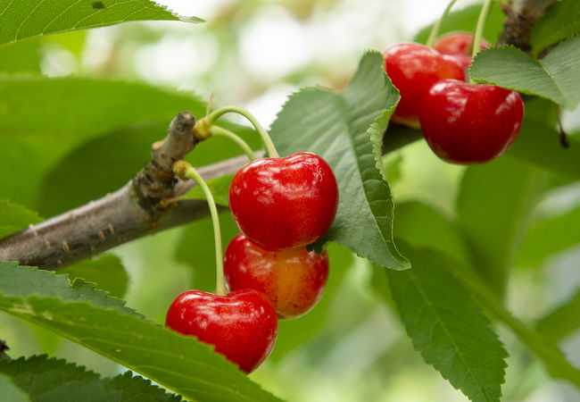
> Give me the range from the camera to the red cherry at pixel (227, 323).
19.0 cm
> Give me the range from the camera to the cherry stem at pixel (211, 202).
21.2 cm
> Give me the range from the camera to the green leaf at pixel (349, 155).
20.7 cm
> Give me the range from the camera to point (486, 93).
21.1 cm
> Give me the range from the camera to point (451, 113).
21.2 cm
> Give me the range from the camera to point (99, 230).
23.3 cm
